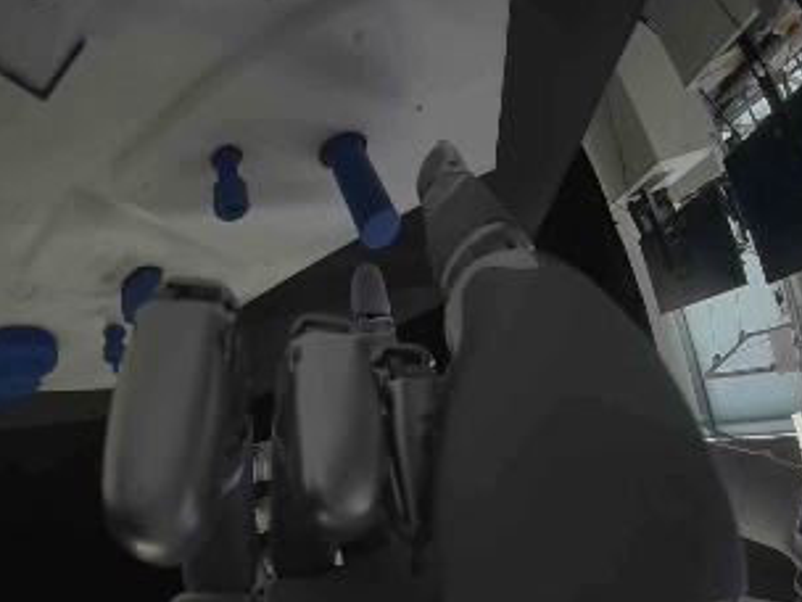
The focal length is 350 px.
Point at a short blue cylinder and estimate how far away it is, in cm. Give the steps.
Position in the image: (346, 157)
Edge pixels: (335, 136), (390, 244)
Apparent size = sqrt((390 - 335)^2 + (244 - 136)^2) = 121 px
Physical size: about 4.5 cm
Distance = focal length * physical size / apparent size = 350 * 4.5 / 121 = 13.0 cm
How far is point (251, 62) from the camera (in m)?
0.088
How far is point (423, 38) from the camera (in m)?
0.117
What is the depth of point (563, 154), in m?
0.282
